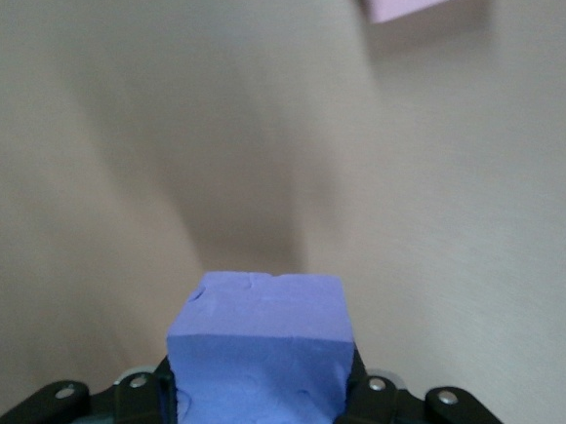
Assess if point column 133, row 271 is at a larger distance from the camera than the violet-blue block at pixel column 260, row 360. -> yes
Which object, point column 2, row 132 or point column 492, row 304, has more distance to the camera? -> point column 2, row 132
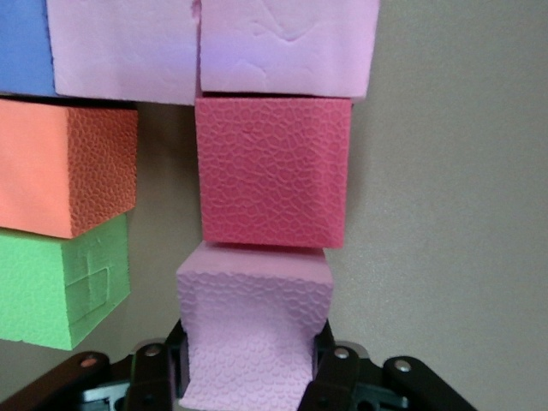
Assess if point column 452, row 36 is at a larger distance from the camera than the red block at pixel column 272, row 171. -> yes
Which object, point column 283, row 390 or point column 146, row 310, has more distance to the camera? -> point column 146, row 310
